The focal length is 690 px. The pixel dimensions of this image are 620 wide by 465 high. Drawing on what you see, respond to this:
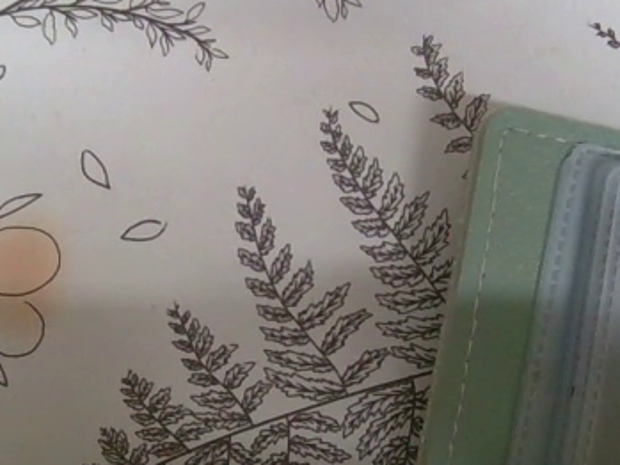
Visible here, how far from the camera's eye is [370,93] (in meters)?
0.11

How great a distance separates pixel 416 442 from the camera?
0.334ft

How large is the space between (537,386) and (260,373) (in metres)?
0.04

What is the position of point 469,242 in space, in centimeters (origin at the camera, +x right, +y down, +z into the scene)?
(2.3, 0.2, 10.3)

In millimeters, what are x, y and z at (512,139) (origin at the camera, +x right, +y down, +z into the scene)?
(30, -14, 105)

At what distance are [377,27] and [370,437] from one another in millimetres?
64

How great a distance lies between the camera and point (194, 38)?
0.11m

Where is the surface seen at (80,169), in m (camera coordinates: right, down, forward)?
(-0.035, -0.010, 0.106)

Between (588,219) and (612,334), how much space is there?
0.02 m

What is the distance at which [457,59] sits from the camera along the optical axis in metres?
0.11

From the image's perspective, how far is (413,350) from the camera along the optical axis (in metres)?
0.10

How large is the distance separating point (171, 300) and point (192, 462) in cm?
2.4

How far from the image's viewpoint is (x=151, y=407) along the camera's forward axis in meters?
0.10

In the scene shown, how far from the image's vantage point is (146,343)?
0.334 ft

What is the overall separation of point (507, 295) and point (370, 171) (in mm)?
28

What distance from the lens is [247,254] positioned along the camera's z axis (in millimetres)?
105

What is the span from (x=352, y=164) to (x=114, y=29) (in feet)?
0.14

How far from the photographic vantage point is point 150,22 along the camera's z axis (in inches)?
4.37
